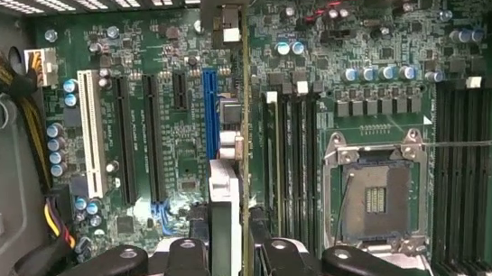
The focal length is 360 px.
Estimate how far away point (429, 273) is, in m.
0.25
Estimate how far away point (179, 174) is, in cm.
25.3
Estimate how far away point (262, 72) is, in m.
0.25
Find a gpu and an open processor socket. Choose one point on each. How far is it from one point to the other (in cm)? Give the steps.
Gpu: at (223, 236), depth ≈ 13.0 cm
Open processor socket: at (378, 195), depth ≈ 25.8 cm
Gap in the image plane ≈ 12.1 cm
Depth gap = 25.8 - 13.0 = 12.8 cm
Straight-line distance = √(gap in the image plane² + depth gap²) = √(12.1² + 12.8²) = 17.6 cm
